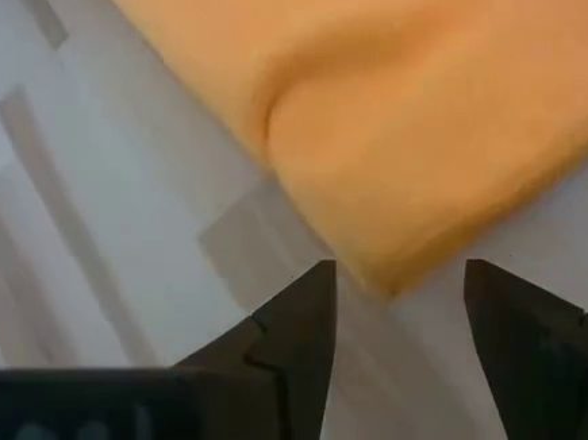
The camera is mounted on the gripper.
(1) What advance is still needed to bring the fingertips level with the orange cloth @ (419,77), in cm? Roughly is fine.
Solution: Around 4 cm to go.
